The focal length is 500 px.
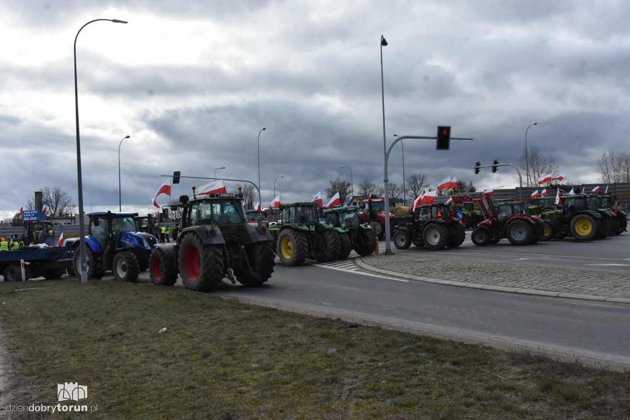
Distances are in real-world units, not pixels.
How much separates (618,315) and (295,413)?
6586 millimetres

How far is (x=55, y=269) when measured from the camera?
1892 centimetres

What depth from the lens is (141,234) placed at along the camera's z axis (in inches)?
675

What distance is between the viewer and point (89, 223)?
17.5 metres

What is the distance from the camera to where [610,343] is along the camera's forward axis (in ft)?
20.9

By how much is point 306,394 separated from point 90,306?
23.3 ft

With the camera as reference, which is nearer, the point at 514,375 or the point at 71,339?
the point at 514,375

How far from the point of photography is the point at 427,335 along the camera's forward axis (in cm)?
650

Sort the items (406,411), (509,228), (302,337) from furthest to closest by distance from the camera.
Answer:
(509,228) → (302,337) → (406,411)

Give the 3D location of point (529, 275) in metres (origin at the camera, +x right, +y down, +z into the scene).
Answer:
(5.60, 1.71, 13.03)

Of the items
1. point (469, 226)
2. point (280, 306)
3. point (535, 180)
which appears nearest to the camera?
point (280, 306)

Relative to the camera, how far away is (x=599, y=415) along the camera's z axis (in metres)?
3.65

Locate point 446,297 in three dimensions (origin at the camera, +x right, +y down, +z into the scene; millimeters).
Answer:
(2818, 1868, 10711)

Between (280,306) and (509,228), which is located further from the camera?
(509,228)

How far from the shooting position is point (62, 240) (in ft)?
120

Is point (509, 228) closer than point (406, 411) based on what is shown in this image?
No

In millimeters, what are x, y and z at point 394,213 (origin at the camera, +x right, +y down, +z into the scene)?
(6923, 296, 43719)

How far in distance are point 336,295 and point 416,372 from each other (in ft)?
22.0

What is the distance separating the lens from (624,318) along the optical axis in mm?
7977

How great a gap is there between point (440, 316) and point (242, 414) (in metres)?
5.28

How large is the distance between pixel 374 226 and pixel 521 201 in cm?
957

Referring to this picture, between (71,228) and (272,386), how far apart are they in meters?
51.5

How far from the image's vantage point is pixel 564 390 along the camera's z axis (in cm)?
410
